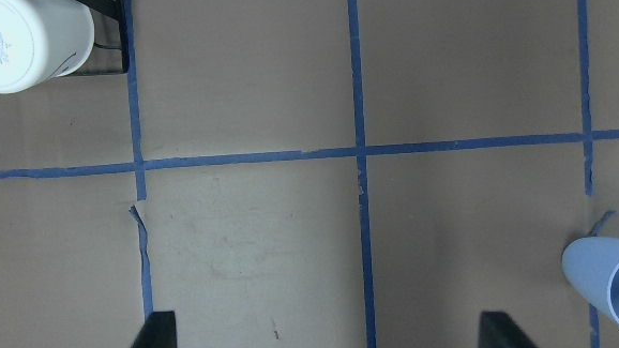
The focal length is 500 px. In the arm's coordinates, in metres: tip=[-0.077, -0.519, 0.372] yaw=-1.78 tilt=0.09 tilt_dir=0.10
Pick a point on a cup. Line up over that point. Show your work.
Cup: at (593, 261)
Going straight down, the gripper lands at: (306, 190)
Offset right in the image ≈ 0.266 m
Offset up in the image ≈ -0.062 m
Image right, in the arm's axes = (cos(yaw), sin(yaw)) = (cos(-1.78), sin(-1.78)) = (-0.208, -0.978)
Image up, in the arm's axes = (-sin(yaw), cos(yaw)) = (0.978, -0.208)
Move = offset right × image right + offset up × image up = 0.266 × (-0.208, -0.978) + (-0.062) × (0.978, -0.208) = (-0.116, -0.247) m
Goal = tip + move = (-0.077, -0.519) + (-0.116, -0.247) = (-0.193, -0.766) m
Length of the move = √((-0.116)² + (-0.247)²) = 0.273 m
Already lined up (within 0.02 m)? 0.273 ≥ 0.02, so no
